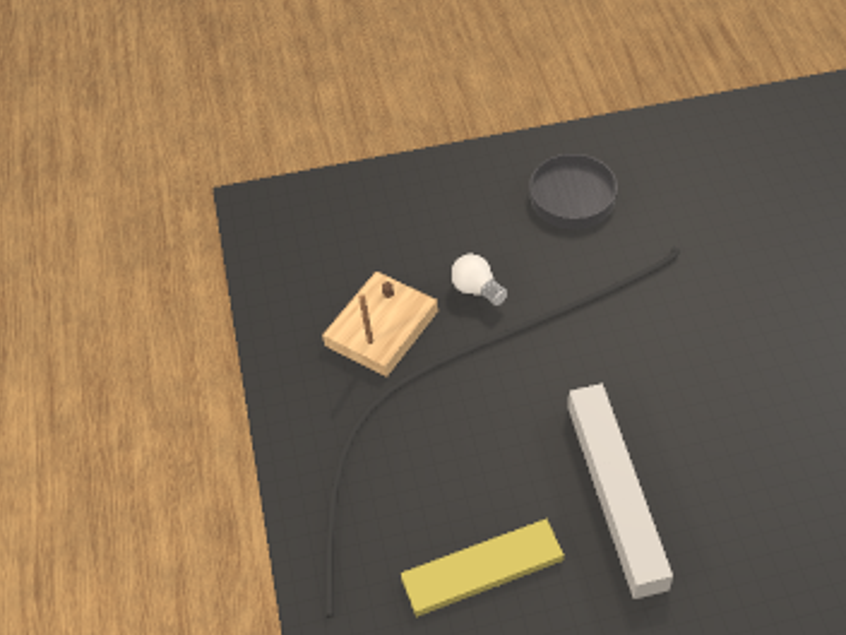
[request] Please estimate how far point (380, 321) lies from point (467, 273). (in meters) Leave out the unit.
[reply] 0.071
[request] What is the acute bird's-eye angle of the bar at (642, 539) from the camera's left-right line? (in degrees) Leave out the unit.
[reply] 78
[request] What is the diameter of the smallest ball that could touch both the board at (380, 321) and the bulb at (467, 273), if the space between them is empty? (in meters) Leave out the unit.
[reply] 0.019
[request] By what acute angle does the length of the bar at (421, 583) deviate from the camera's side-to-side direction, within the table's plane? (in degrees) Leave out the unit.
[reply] 20
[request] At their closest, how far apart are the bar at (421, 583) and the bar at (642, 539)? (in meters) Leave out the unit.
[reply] 0.035
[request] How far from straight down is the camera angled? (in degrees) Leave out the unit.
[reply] 37
